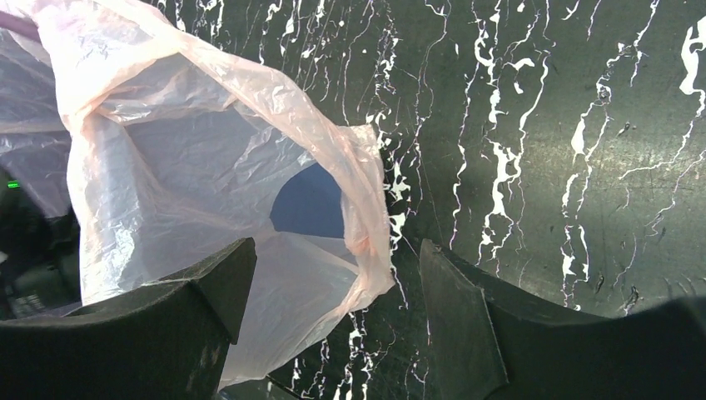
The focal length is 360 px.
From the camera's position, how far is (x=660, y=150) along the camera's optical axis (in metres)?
0.255

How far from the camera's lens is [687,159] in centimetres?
24.8

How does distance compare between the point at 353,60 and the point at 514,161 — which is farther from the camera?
the point at 353,60

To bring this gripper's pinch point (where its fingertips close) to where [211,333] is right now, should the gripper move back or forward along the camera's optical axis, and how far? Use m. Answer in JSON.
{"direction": "back", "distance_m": 0.047}

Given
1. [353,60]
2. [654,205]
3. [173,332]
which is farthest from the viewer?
[353,60]

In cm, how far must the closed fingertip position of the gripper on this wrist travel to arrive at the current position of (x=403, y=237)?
22.5

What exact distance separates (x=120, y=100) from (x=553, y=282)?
318mm

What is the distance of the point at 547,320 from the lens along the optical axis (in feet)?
0.201

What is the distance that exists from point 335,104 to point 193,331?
0.351 metres

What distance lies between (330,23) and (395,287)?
12.01 inches

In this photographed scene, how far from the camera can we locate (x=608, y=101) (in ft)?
0.893

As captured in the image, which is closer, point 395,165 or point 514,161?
point 514,161

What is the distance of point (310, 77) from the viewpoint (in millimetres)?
431

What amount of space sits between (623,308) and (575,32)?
21.7 centimetres

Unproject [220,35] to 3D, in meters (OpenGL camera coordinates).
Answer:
(-0.194, 0.245, -0.522)

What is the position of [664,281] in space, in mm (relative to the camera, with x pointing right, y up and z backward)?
(222, -55, -255)

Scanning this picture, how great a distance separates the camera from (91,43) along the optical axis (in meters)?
0.143

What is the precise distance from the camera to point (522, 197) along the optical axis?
0.305m

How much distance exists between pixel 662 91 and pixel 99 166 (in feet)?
1.142

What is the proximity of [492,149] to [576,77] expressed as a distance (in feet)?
0.271

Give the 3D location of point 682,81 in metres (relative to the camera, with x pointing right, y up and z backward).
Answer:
(0.229, 0.085, -0.249)

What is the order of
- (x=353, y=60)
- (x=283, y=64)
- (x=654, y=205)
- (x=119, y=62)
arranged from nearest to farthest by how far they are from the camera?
(x=119, y=62) → (x=654, y=205) → (x=353, y=60) → (x=283, y=64)

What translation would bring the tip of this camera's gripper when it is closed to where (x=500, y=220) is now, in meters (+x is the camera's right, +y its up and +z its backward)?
(0.137, 0.003, -0.166)

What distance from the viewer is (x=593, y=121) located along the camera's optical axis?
277mm

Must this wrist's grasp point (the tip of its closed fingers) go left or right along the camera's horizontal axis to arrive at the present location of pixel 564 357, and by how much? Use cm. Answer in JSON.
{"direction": "right", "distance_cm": 3.9}

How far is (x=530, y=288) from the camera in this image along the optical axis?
0.302 metres

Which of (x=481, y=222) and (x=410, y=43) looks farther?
(x=410, y=43)
